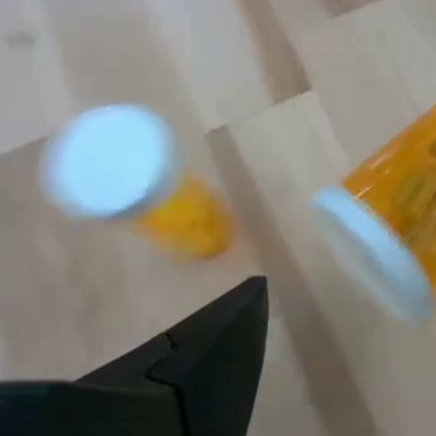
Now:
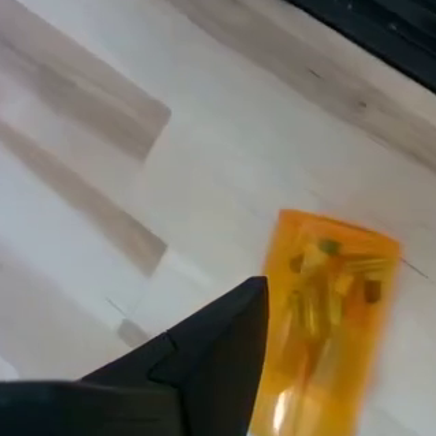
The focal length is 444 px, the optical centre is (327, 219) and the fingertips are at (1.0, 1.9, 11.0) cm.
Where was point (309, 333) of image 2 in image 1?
[410, 211]
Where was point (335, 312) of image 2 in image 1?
out of view
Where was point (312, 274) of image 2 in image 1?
out of view
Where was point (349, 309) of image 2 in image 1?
out of view
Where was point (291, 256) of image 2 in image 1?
out of view
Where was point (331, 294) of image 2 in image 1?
out of view
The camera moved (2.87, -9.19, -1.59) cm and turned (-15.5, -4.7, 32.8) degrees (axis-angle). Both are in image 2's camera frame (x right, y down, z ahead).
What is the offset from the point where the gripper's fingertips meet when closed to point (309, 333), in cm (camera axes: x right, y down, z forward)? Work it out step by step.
In image 1: (410, 211)
Lens distortion: small
Corrected for the turn = (410, 211) rotated by (15.5, 4.7, -32.8) degrees = (398, 34)
Shift in y = 34 - 333 = -299 px
Pixels from centre = 34 - 219 = -185 px
Depth = (focal length * move down - pixels from centre * move ahead) / shift = (444 * (-9.19) - (-185) * (-1.59)) / (-299) = (-4080.36 - 294.15) / (-299) = -4374.51 / (-299) = 14.6 cm
Right of the camera = (x - centre x) * depth / focal length = (309 - 327) * 14.6 / 444 = -0.6 cm
Down from the camera = (y - centre y) * depth / focal length = (333 - 219) * 14.6 / 444 = 3.7 cm
Offset = (right, down, depth) - fingertips = (-0.6, 3.7, 14.6) - (1.0, 1.9, 11.0) = (-1.6, 1.8, 3.6) cm
Between the fingers? no
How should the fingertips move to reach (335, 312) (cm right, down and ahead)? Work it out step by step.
In image 1: out of view, so can't triangulate
Depth by eye ~ 14.3 cm
Right of the camera = (x - centre x) * depth / focal length = (335 - 327) * 14.3 / 444 = 0.3 cm
Down from the camera = (y - centre y) * depth / focal length = (312 - 219) * 14.3 / 444 = 3.0 cm
Offset = (right, down, depth) - fingertips = (0.3, 3.0, 14.3) - (1.0, 1.9, 11.0) = (-0.7, 1.1, 3.3) cm
Between the fingers? no
